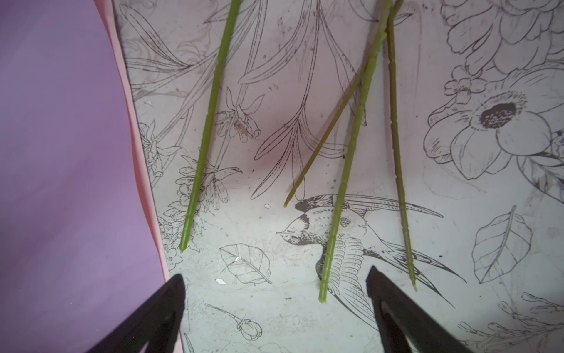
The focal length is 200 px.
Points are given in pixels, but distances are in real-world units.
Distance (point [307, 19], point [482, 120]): 14 centimeters
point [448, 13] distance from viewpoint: 13 centimeters
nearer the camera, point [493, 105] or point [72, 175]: Point [493, 105]
